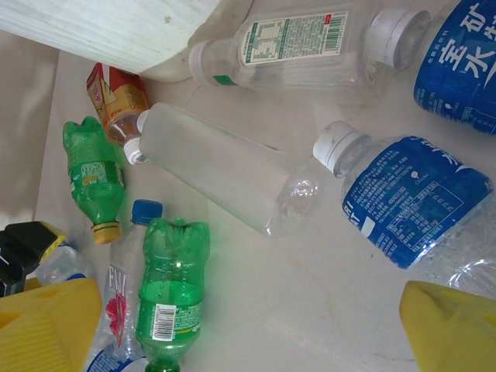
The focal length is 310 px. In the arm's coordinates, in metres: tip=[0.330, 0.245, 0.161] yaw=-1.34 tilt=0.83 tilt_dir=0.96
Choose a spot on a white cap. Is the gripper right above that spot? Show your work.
White cap: at (339, 135)
Going straight down, the gripper lands at: (373, 255)
Gap right in the image ≈ -0.006 m
Gap up in the image ≈ 0.075 m
Image right, in the arm's axes = (cos(yaw), sin(yaw)) = (cos(-1.34), sin(-1.34)) = (0.229, -0.973)
Image up, in the arm's axes = (-sin(yaw), cos(yaw)) = (0.973, 0.229)
Move = gap right × image right + gap up × image up = -0.006 × (0.229, -0.973) + 0.075 × (0.973, 0.229) = (0.072, 0.023) m
New position = tip + move = (0.330, 0.245) + (0.072, 0.023) = (0.402, 0.268) m
Distance to move = √(0.072² + 0.023²) = 0.076 m
Lined up (within 0.02 m)? 0.076 ≥ 0.02, so no
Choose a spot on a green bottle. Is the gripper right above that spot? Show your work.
Green bottle: at (176, 248)
Going straight down, the gripper lands at: (373, 255)
Gap right in the image ≈ -0.153 m
Gap up in the image ≈ -0.001 m
Image right, in the arm's axes = (cos(yaw), sin(yaw)) = (cos(-1.34), sin(-1.34)) = (0.229, -0.973)
Image up, in the arm's axes = (-sin(yaw), cos(yaw)) = (0.973, 0.229)
Move = gap right × image right + gap up × image up = -0.153 × (0.229, -0.973) + (-0.001) × (0.973, 0.229) = (-0.036, 0.149) m
New position = tip + move = (0.330, 0.245) + (-0.036, 0.149) = (0.294, 0.394) m
Distance to move = √((-0.036)² + 0.149²) = 0.153 m
Lined up (within 0.02 m)? 0.153 ≥ 0.02, so no
